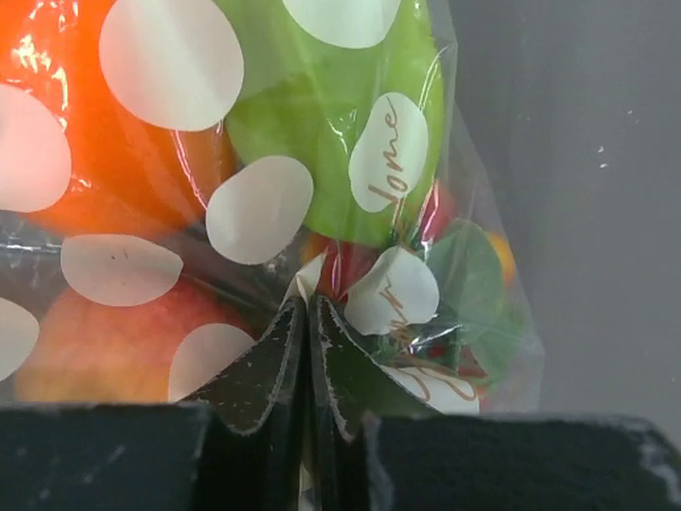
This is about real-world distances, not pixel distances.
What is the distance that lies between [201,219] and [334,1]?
0.060 metres

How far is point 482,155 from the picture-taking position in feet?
0.566

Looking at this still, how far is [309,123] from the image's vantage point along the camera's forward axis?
0.398 ft

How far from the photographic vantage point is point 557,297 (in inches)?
7.02

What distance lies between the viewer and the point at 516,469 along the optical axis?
33mm

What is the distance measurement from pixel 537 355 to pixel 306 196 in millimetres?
103

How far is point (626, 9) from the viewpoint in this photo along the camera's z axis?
166 mm

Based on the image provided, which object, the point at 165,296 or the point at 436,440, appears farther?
the point at 165,296

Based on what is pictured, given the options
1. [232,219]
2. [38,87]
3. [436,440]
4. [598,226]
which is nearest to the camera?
[436,440]

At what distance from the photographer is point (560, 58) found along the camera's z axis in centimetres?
16.8

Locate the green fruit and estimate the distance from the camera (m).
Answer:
(321, 86), 0.117 m

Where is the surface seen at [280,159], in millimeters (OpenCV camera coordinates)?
(-15, -24, 125)

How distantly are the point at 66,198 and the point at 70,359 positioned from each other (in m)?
0.040

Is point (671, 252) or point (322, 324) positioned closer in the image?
point (322, 324)

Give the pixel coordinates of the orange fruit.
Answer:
(42, 74)

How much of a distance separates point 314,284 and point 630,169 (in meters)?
0.114

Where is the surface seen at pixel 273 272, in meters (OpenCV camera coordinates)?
(-0.018, 0.005, 0.138)

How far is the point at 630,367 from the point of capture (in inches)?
7.13

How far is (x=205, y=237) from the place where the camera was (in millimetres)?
130

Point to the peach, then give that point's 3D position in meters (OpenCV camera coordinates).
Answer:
(95, 346), at (-0.061, 0.023, 0.126)
